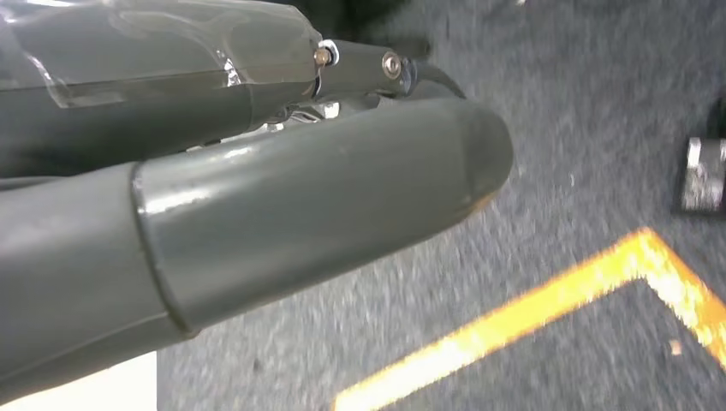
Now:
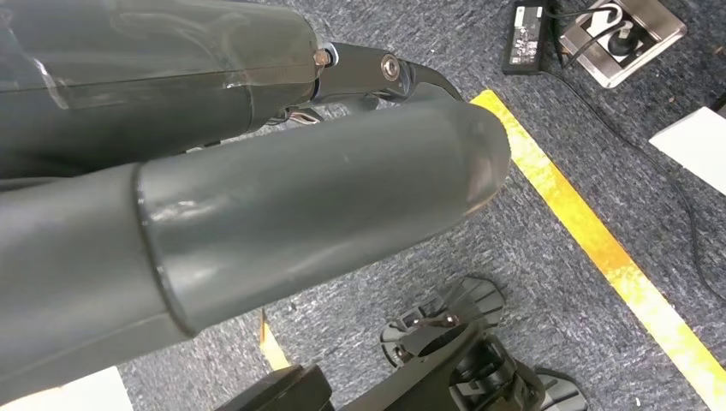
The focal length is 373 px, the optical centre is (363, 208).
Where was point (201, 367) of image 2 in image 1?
out of view
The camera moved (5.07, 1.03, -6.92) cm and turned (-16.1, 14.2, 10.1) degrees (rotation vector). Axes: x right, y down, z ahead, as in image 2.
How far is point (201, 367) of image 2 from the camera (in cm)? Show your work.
Match in image 1: out of view, so can't triangulate
Depth ≈ 66.7 cm
